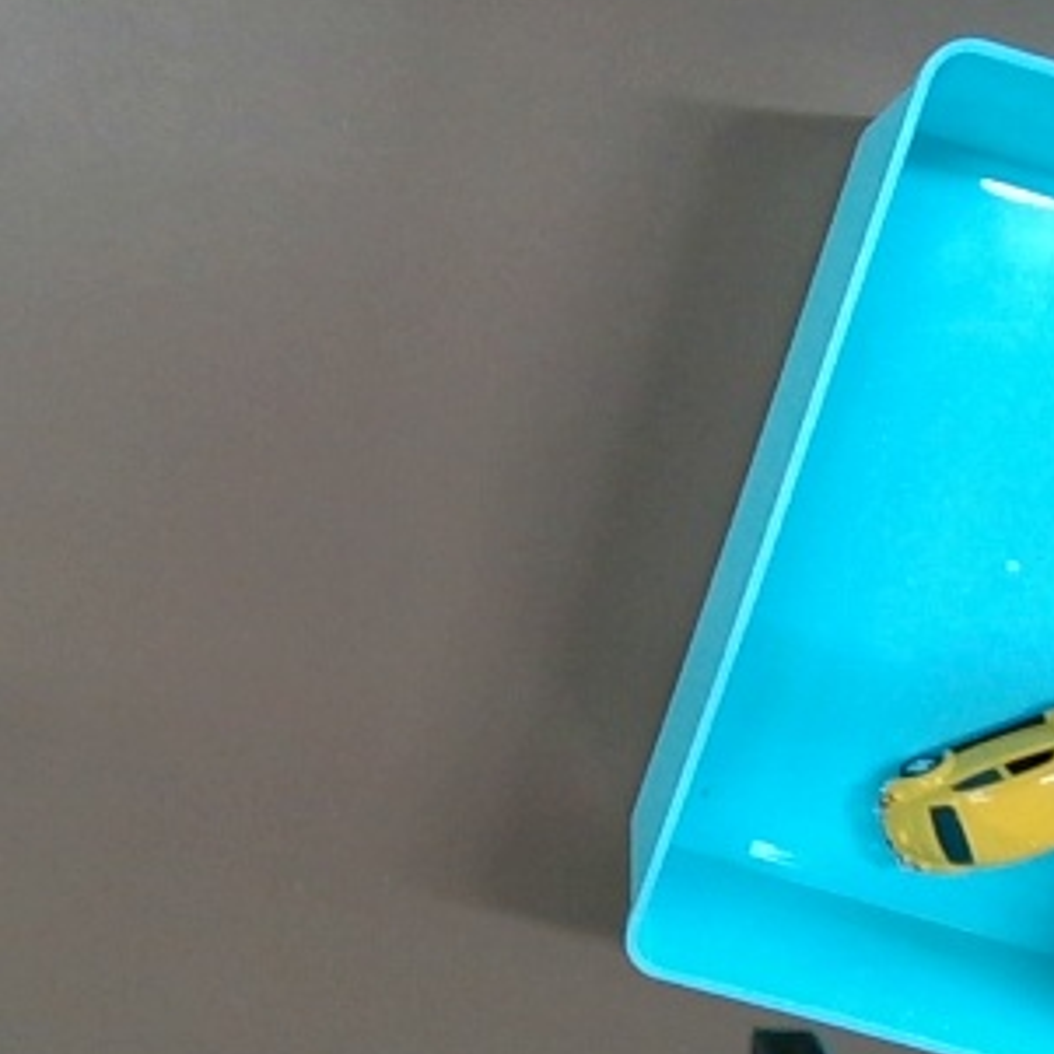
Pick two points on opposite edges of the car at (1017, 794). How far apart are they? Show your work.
Real size ≈ 5.2 cm
Opposite edges: (993, 730), (1042, 857)
Apparent size = √((1042 − 993)² + (857 − 730)²) = 136 px
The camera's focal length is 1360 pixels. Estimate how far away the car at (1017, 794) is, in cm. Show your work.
Depth = focal length × real size / apparent size = 1360 × 5.2 / 136 = 52.0 cm
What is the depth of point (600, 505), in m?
0.54
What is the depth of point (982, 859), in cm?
52.6
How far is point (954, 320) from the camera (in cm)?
52.3
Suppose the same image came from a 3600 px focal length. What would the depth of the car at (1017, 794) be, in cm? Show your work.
Depth = focal length × real size / apparent size = 3600 × 5.2 / 136 = 137.6 cm
